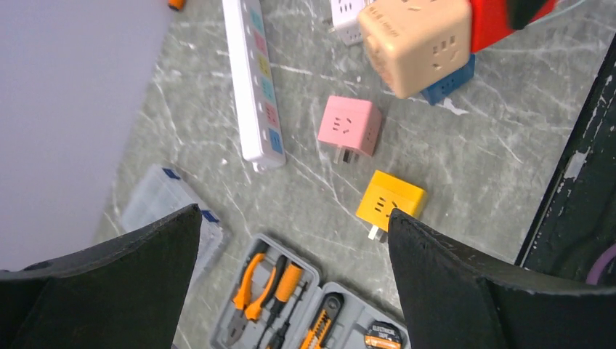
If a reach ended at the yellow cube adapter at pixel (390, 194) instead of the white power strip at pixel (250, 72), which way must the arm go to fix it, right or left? left
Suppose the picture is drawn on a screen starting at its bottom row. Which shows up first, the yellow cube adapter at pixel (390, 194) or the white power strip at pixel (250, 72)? the yellow cube adapter
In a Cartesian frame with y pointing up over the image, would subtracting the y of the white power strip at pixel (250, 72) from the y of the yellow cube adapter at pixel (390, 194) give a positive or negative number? negative
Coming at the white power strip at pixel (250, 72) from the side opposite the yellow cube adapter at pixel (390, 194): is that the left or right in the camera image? left
